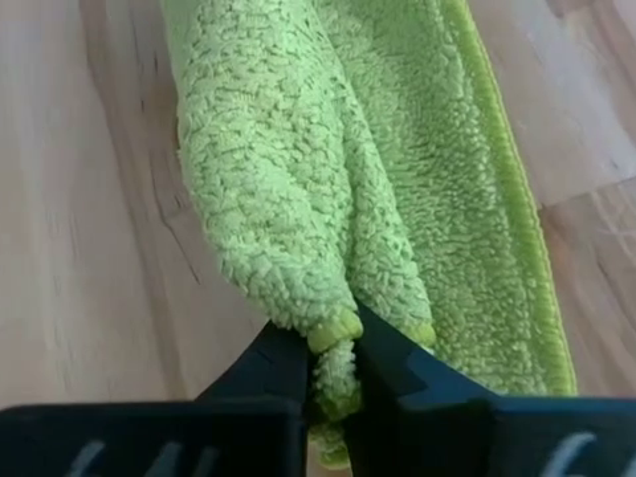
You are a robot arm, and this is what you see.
Measured from the camera, the rolled lime towel at (302, 172) is 11 centimeters away.
Measured from the camera, the spot at (278, 358) is 7 centimeters away.
Measured from the camera, the spot at (422, 158) is 13 centimeters away.
Measured from the camera, the spot at (460, 259) is 12 centimeters away.
Measured from the camera, the spot at (248, 184) is 10 centimeters away.
Measured from the camera, the spot at (406, 207) is 13 centimeters away.
